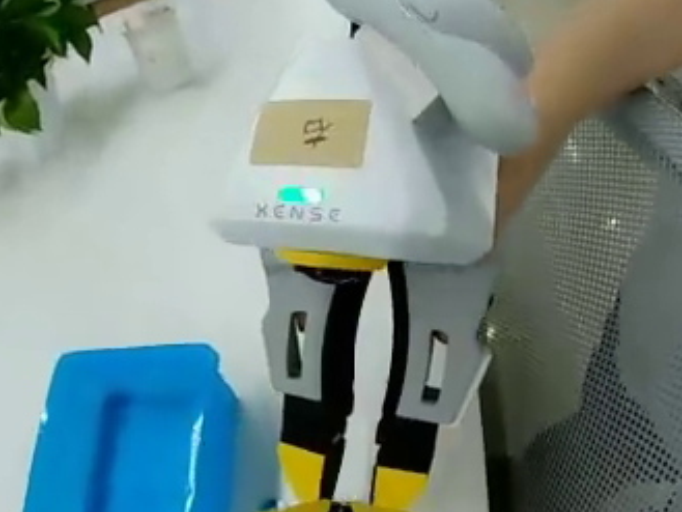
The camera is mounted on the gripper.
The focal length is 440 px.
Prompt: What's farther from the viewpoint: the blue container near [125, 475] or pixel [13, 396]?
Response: pixel [13, 396]

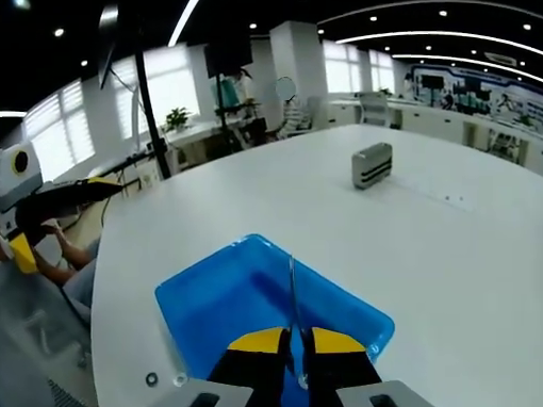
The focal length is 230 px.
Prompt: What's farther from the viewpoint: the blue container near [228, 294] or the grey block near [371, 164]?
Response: the grey block

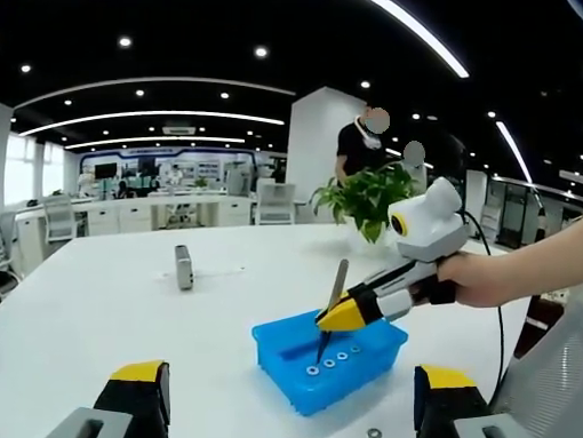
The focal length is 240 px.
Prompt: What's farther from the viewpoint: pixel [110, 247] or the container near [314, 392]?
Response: pixel [110, 247]

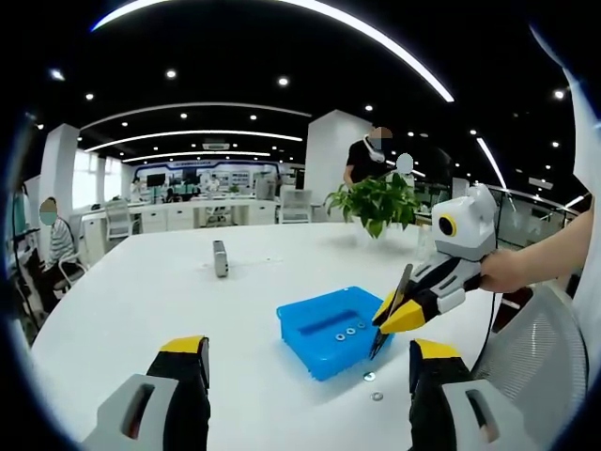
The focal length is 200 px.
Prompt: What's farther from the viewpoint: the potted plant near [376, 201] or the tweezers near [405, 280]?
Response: the potted plant

